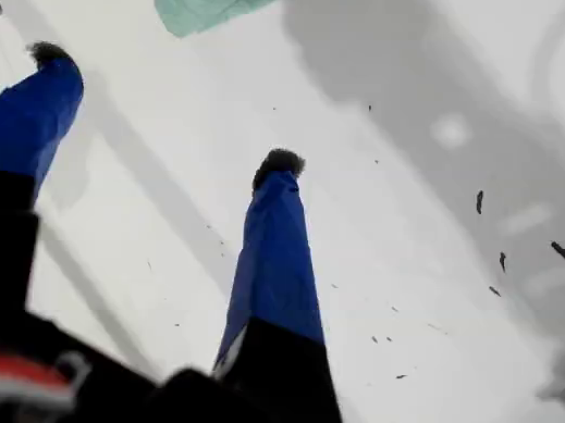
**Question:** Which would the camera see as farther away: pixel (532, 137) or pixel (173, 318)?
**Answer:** Pixel (173, 318).

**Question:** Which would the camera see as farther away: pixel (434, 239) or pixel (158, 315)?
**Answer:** Pixel (158, 315).

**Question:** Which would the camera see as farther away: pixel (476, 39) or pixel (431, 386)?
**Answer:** Pixel (431, 386).

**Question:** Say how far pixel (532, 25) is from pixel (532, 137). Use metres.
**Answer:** 0.044 m.

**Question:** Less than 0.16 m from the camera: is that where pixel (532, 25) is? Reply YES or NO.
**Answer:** NO.

